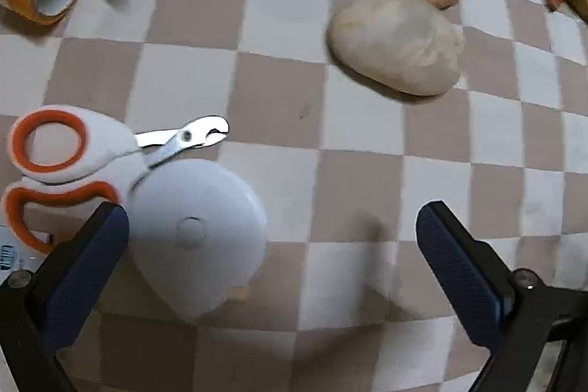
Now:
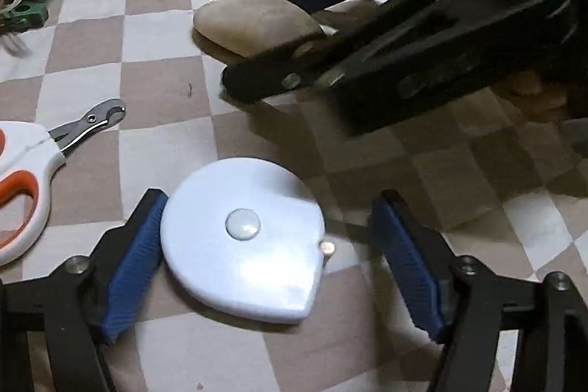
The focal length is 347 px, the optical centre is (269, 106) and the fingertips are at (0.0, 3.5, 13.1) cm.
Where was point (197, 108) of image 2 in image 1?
[308, 136]
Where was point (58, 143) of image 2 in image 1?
[145, 157]
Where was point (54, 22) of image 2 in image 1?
out of view
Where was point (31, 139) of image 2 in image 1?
[117, 144]
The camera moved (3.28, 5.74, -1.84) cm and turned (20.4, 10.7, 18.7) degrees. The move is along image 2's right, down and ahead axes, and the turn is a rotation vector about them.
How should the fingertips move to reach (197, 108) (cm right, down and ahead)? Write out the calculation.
Match in image 1: (308, 136)
Lens distortion: small
Without the rotation = (308, 136) rotated by (-20.4, -10.7, -18.7) degrees = (274, 263)
Shift in y = 263 - 108 = 155 px
Pixels from centre = 263 - 106 = 157 px
Depth = (focal length × move down - pixels from centre × move ahead) / shift = (347 × 5.74 - 157 × (-1.84)) / 155 = (1991.78 - (-288.88)) / 155 = 2280.66 / 155 = 14.7 cm
Right of the camera = (x - centre x) × depth / focal length = (197 - 269) × 14.7 / 347 = -3.1 cm
Down from the camera = (y - centre y) × depth / focal length = (108 - 106) × 14.7 / 347 = 0.1 cm
Offset = (right, down, depth) - fingertips = (-3.1, 0.1, 14.7) - (0.0, 3.5, 13.1) = (-3.1, -3.4, 1.6) cm
Between the fingers? no
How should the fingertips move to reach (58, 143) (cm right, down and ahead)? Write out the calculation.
Match in image 1: (145, 157)
Lens distortion: large, but it mostly cancels out here
Without the rotation = (145, 157) rotated by (-20.4, -10.7, -18.7) degrees = (92, 369)
Shift in y = 369 - 143 = 226 px
Pixels from centre = 369 - 106 = 263 px
Depth = (focal length × move down - pixels from centre × move ahead) / shift = (347 × 5.74 - 263 × (-1.84)) / 226 = (1991.78 - (-483.92)) / 226 = 2475.7 / 226 = 11.0 cm
Right of the camera ≈ -7.8 cm
Down from the camera ≈ 1.3 cm
Offset = (right, down, depth) - fingertips = (-7.8, 1.3, 11.0) - (0.0, 3.5, 13.1) = (-7.8, -2.2, -2.1) cm
Between the fingers? no
